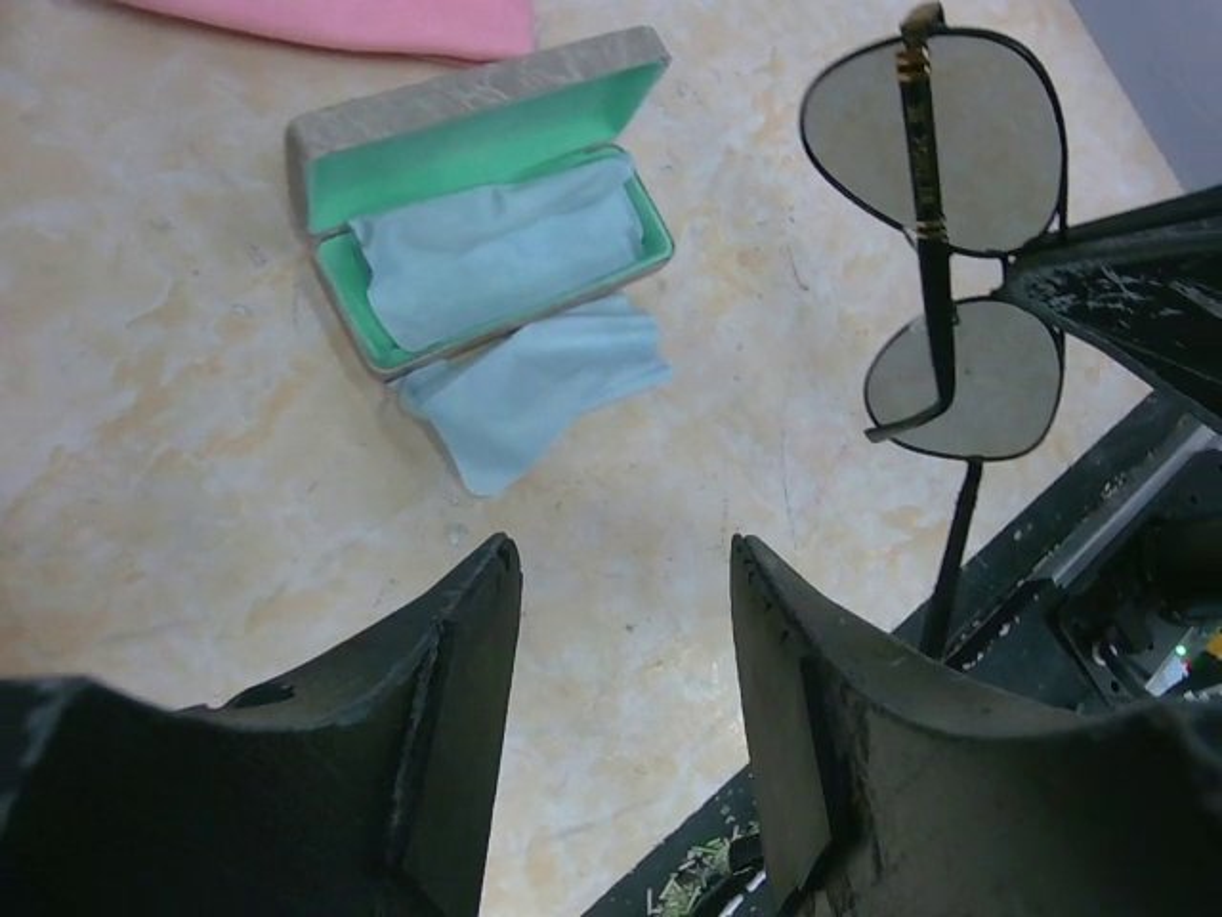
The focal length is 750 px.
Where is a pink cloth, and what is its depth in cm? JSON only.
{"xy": [468, 29], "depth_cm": 35.1}
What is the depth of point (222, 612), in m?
0.287
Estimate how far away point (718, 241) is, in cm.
40.0
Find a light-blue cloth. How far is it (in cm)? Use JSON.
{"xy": [499, 409], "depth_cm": 32.8}
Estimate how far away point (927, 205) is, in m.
0.163
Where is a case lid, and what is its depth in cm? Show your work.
Position in the image: (468, 128)
Edges: (290, 181), (659, 75)
Span in the image = sqrt((659 - 290)^2 + (181 - 75)^2) = 384 px
Actual span ≈ 16.0 cm
Depth = focal length * actual span / span in the image = 750 * 16.0 / 384 = 31.2 cm
